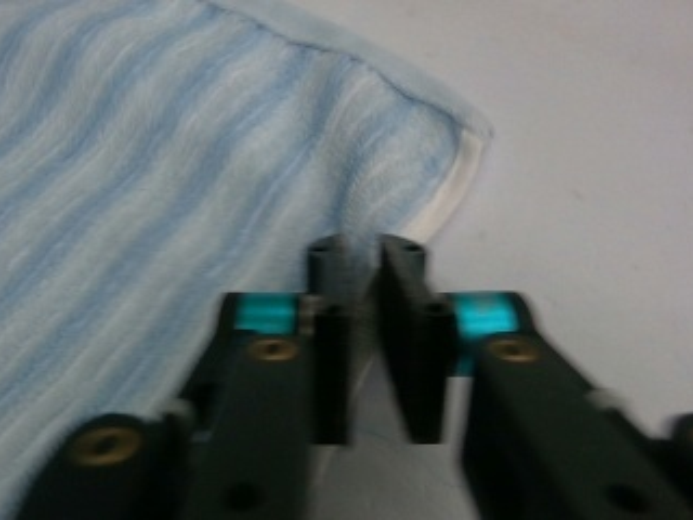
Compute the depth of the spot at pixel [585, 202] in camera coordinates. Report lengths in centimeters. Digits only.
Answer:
12.9
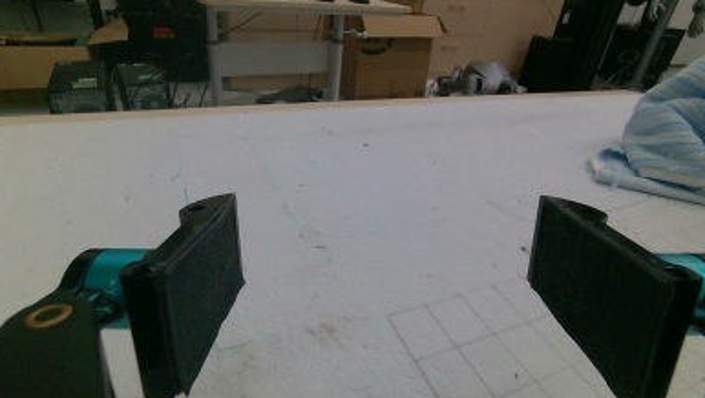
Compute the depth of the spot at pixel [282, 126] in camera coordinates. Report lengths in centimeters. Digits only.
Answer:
34.4
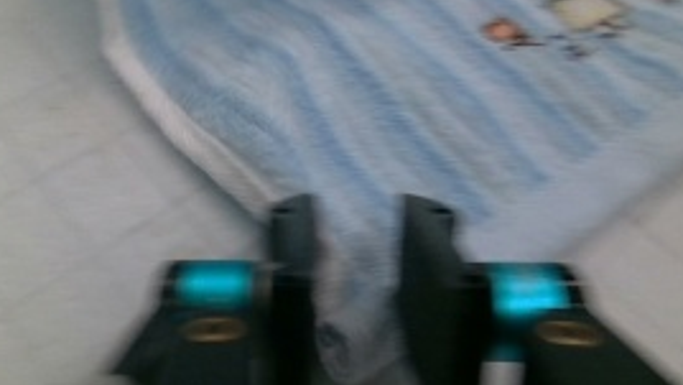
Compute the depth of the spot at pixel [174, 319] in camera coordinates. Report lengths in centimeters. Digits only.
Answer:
6.9
